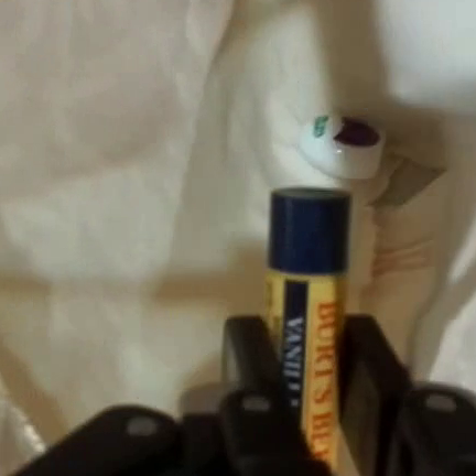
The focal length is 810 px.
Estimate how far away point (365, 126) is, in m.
0.47
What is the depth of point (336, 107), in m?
0.47
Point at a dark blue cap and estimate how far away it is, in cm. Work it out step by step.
Pixel: (311, 212)
Edge pixels: (306, 273), (311, 187)
Span in the image = sqrt((311 - 306)^2 + (273 - 187)^2) = 86 px
Real span: about 1.7 cm
Distance from the camera = focal length * real span / span in the image = 810 * 1.7 / 86 = 16.0 cm
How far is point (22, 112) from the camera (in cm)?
25.9
